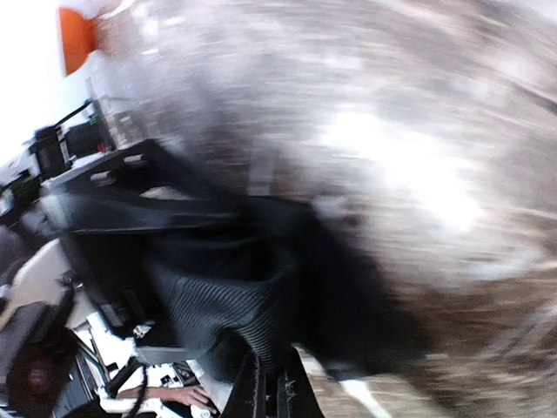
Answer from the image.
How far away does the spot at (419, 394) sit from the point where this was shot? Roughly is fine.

8 centimetres

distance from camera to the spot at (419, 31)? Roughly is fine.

5 centimetres

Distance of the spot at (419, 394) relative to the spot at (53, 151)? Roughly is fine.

54 centimetres

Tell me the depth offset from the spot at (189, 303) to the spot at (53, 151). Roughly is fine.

31 centimetres

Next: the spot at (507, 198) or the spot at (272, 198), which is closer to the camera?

The spot at (507, 198)

